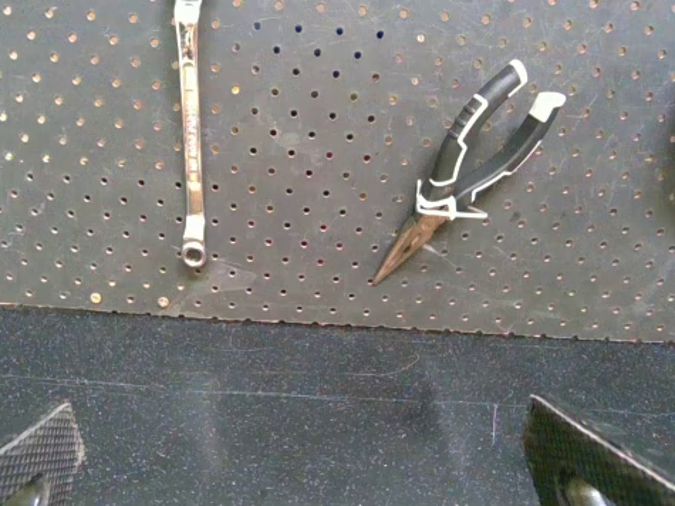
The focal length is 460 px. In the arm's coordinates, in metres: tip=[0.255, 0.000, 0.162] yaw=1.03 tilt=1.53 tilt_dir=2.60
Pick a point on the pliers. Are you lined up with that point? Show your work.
Pliers: at (446, 196)
Spot straight below the gripper: below the picture
Offset right in the picture ≈ 0.091 m
Offset up in the picture ≈ 0.221 m
Picture right, in the arm's axes = (cos(yaw), sin(yaw)) = (cos(1.03), sin(1.03)) = (0.515, 0.857)
Picture up, in the arm's axes = (-sin(yaw), cos(yaw)) = (-0.857, 0.515)
Move = offset right · picture right + offset up · picture up = 0.091 · (0.515, 0.857) + 0.221 · (-0.857, 0.515) = (-0.143, 0.192) m
Target = tip + move = (0.255, 0.000) + (-0.143, 0.192) = (0.112, 0.192) m
Length of the move = √((-0.143)² + 0.192²) = 0.239 m
Lined up (within 0.02 m)? 0.239 ≥ 0.02, so no
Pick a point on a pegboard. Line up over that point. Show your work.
Pegboard: at (13, 157)
Spot straight below the gripper: below the picture
Offset right in the picture ≈ -0.203 m
Offset up in the picture ≈ 0.228 m
Picture right, in the arm's axes = (cos(yaw), sin(yaw)) = (cos(1.03), sin(1.03)) = (0.515, 0.857)
Picture up, in the arm's axes = (-sin(yaw), cos(yaw)) = (-0.857, 0.515)
Move = offset right · picture right + offset up · picture up = -0.203 · (0.515, 0.857) + 0.228 · (-0.857, 0.515) = (-0.300, -0.057) m
Target = tip + move = (0.255, 0.000) + (-0.300, -0.057) = (-0.045, -0.057) m
Length of the move = √((-0.300)² + (-0.057)²) = 0.305 m
Lined up to begin with (within 0.02 m)? 0.305 ≥ 0.02, so no
